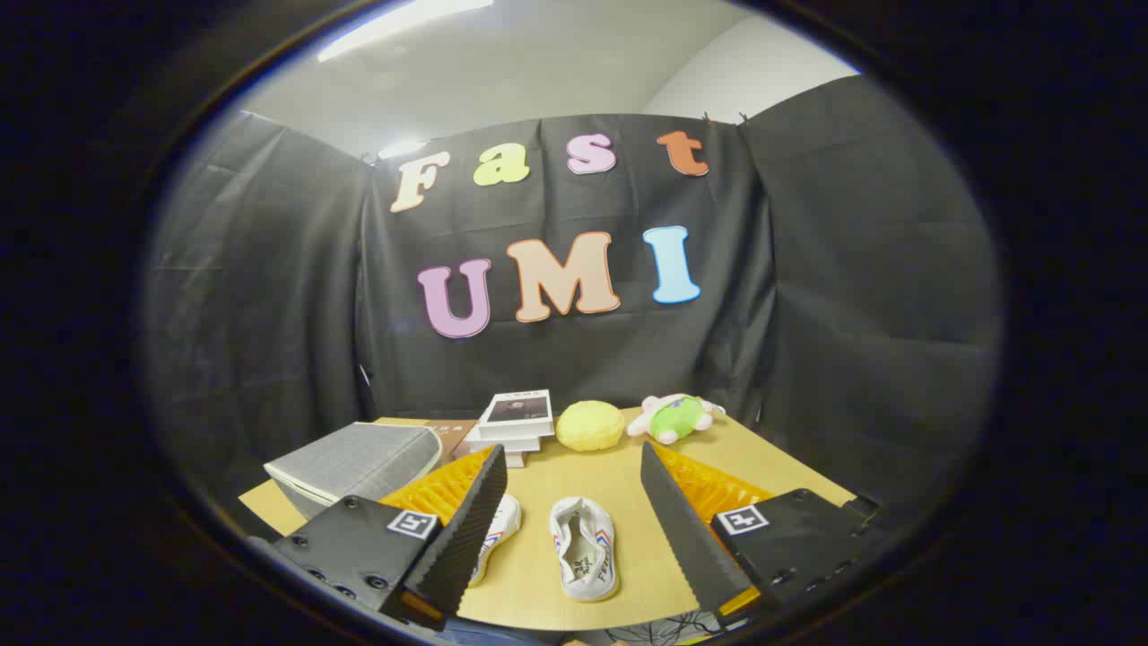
Operator: With two side-by-side cameras at this spot, which would have the bigger pixel offset between views: the yellow plush ball or the white shoe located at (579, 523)?
Robot: The white shoe
Operator: Were both items moved onto the same ray from the camera without changing their distances, which would be the occluded one, the white shoe or the yellow plush ball?
Robot: The yellow plush ball
